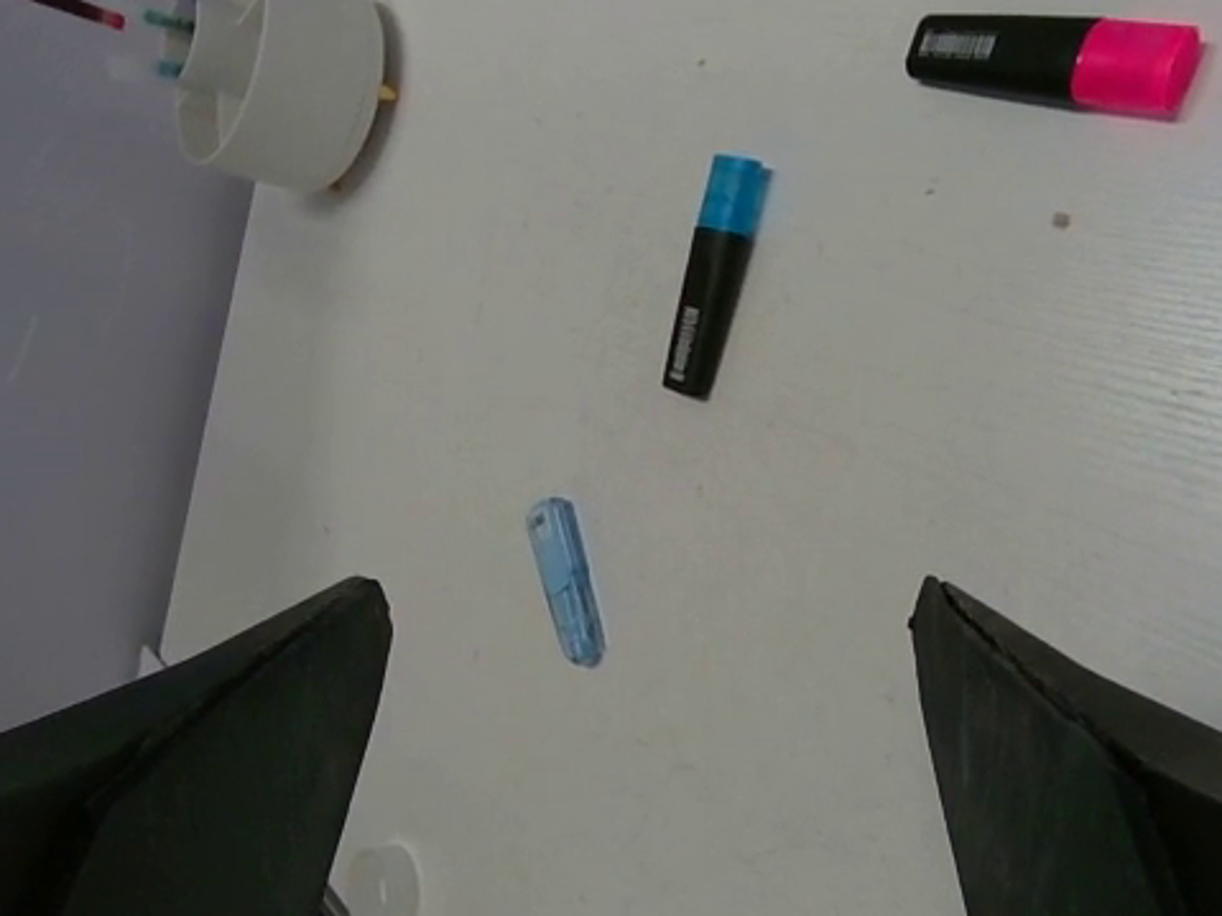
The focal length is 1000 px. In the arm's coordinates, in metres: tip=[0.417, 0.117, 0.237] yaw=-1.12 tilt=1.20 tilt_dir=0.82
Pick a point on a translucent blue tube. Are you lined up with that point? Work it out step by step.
Translucent blue tube: at (570, 585)
Going straight down, the gripper lands at: (1161, 634)
Error right in the image ≈ -0.273 m
Error up in the image ≈ 0.026 m
Image right, in the arm's axes = (cos(yaw), sin(yaw)) = (cos(-1.12), sin(-1.12)) = (0.436, -0.900)
Image up, in the arm's axes = (-sin(yaw), cos(yaw)) = (0.900, 0.436)
Move = error right × image right + error up × image up = -0.273 × (0.436, -0.900) + 0.026 × (0.900, 0.436) = (-0.096, 0.257) m
Goal = tip + move = (0.417, 0.117) + (-0.096, 0.257) = (0.321, 0.374) m
Distance to move = √((-0.096)² + 0.257²) = 0.274 m
Lined up (within 0.02 m)? 0.274 ≥ 0.02, so no
